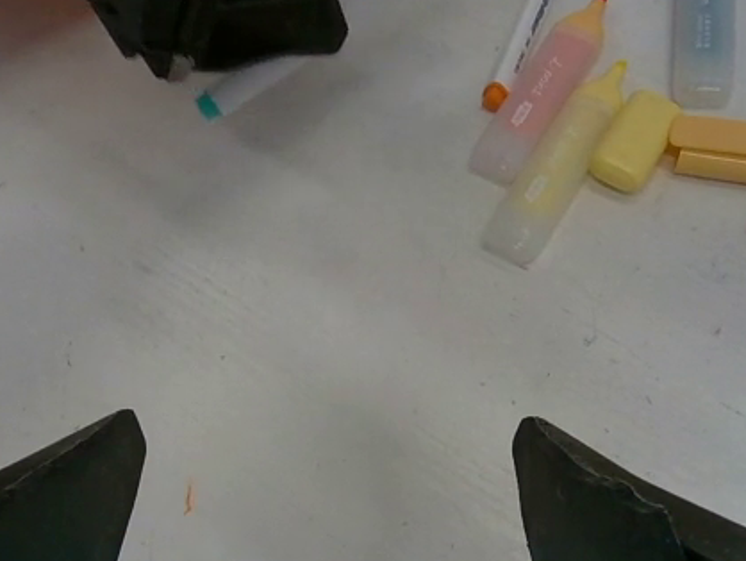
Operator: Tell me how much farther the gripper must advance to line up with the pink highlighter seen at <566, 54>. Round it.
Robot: Roughly 21 centimetres.
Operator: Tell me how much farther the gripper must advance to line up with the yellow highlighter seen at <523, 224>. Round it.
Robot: Roughly 14 centimetres.
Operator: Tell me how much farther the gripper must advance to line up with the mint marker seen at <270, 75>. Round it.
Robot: Roughly 16 centimetres.
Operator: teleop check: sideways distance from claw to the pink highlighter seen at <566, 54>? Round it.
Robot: Looks like 10 centimetres to the right.
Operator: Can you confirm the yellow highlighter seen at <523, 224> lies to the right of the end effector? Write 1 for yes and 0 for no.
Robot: 1
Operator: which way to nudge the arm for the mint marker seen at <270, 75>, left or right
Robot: Left, judging by the image.
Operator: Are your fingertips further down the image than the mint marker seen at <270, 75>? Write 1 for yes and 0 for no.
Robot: 1.
